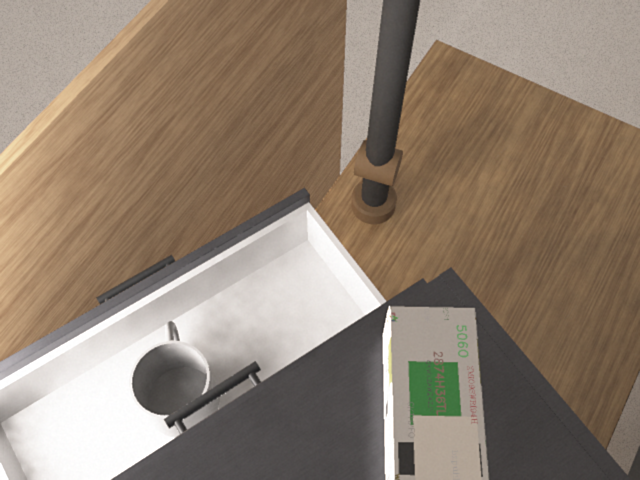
In this picture, how far from the camera is the mug near column 171, row 381? Reply in plain English. Answer: The depth is 0.89 m.
How far do you reckon the surface at column 371, row 219 is from the mug near column 171, row 381? Reply in plain English. Answer: It's about 0.50 m.
What's the distance from my viewpoint to the surface at column 326, row 169? Reply in plain English. Answer: 1.98 m.
How far apart, point to point, are the surface at column 346, row 448 and the surface at column 557, row 286? Reply in plain English. Answer: Roughly 0.70 m.
From where this photo was taken, how far away is the surface at column 519, row 300? Reply in plain English. Answer: Looks like 1.21 m.
What's the distance from my viewpoint to the surface at column 550, row 119? Reply in plain English. Answer: Somewhere near 1.38 m.
